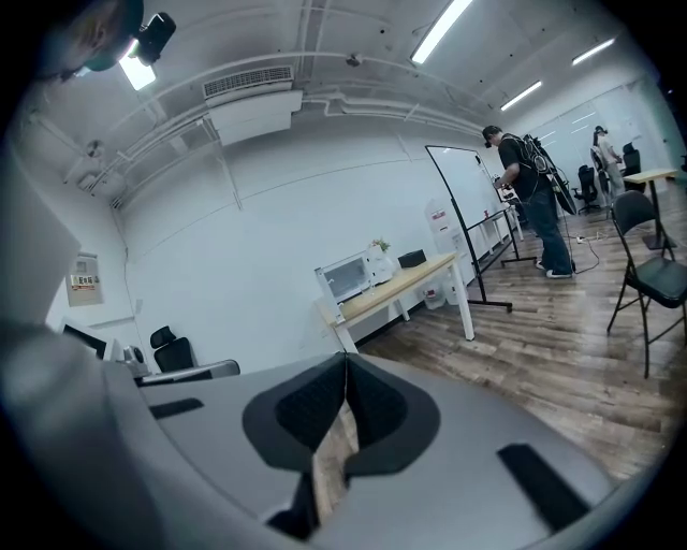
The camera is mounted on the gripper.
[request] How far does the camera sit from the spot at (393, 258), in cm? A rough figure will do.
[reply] 208cm.
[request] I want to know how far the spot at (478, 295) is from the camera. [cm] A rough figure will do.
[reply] 168cm.
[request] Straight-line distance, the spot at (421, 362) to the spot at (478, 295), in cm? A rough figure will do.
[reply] 122cm.
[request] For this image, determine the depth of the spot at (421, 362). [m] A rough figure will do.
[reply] 1.19m.
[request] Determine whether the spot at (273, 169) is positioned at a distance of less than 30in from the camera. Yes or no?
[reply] No.
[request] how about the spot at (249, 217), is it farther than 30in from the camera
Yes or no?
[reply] Yes.
